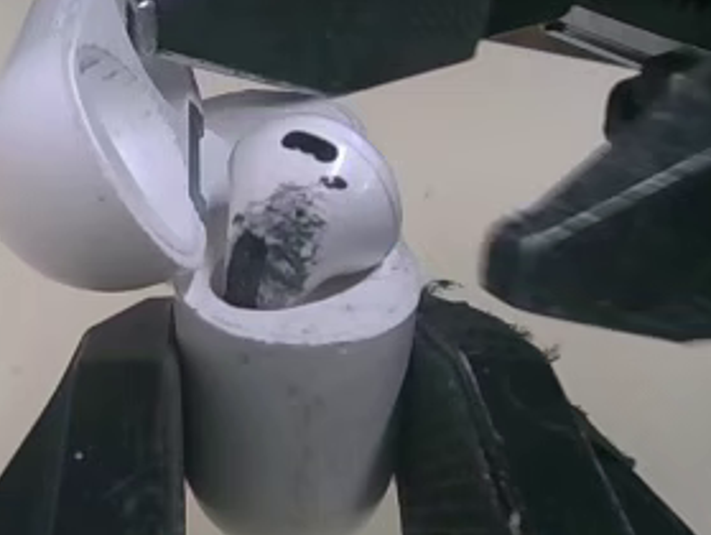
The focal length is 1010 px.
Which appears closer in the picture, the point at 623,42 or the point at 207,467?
the point at 207,467

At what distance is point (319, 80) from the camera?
100mm

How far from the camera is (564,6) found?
0.423 feet

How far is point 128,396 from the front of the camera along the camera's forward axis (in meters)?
0.07

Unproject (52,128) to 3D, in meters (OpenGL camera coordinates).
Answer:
(-0.023, 0.011, -0.074)

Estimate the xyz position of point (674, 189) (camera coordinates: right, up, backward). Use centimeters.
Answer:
(2.5, 0.6, -8.3)

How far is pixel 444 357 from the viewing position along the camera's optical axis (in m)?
0.08

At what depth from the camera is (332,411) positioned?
0.259 ft

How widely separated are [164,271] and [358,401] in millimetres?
18

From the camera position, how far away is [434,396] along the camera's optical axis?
7.8 centimetres

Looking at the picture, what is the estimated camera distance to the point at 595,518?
67 mm

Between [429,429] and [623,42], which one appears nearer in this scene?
[429,429]

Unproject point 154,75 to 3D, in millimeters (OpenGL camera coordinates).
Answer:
(-17, 16, -84)

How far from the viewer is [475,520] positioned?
70 mm

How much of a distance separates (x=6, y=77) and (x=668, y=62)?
86 millimetres

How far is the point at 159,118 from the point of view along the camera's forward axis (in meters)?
0.08

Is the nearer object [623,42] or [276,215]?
[276,215]

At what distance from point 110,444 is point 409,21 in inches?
2.34
